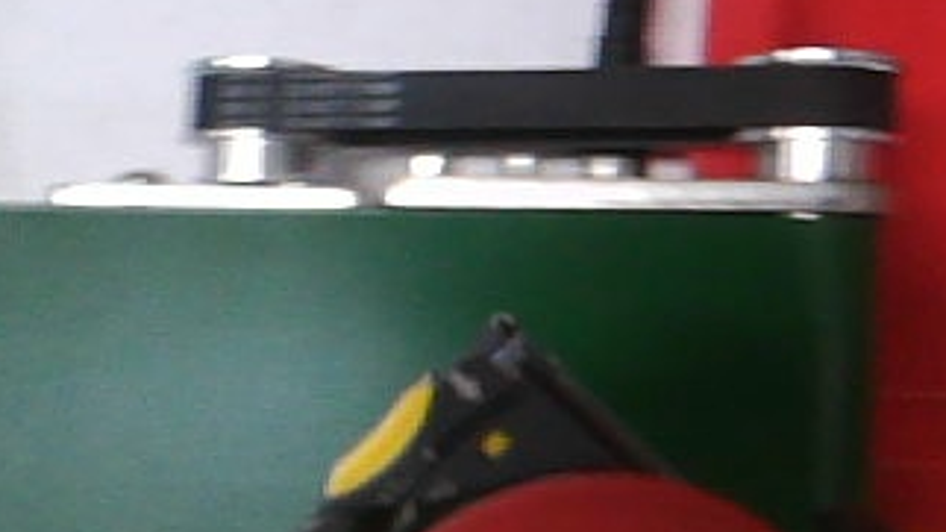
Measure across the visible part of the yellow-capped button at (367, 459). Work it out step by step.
Actual span: about 1.2 cm
Edge pixels: (330, 498), (434, 390)
Apparent span = sqrt((434 - 330)^2 + (498 - 390)^2) = 150 px
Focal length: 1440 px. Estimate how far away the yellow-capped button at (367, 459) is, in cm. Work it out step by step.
Distance = focal length * actual span / apparent span = 1440 * 1.2 / 150 = 11.5 cm
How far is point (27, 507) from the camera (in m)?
0.216
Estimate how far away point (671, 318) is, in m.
0.221
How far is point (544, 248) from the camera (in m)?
0.220
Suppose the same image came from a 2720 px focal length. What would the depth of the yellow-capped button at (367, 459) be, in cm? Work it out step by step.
Distance = focal length * actual span / apparent span = 2720 * 1.2 / 150 = 21.8 cm
